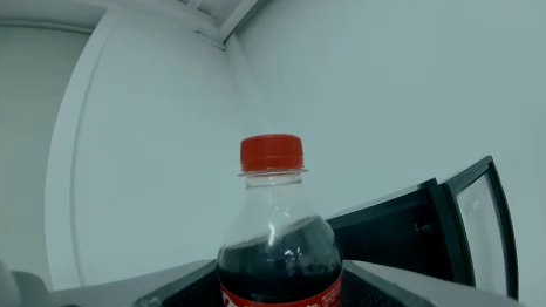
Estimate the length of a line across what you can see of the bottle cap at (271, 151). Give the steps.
Physical span ≈ 1.8 cm
Opposite edges: (271, 135), (271, 170)
Span in the image = 170 − 135 = 35 px
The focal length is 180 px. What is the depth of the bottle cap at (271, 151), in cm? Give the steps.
Distance = focal length × physical span ÷ span in the image = 180 × 1.8 ÷ 35 = 9.3 cm
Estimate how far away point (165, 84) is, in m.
0.79
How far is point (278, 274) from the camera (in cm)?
7.8
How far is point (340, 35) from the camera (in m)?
0.79
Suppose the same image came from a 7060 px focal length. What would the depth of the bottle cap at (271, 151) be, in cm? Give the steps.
Distance = focal length × physical span ÷ span in the image = 7060 × 1.8 ÷ 35 = 363.1 cm
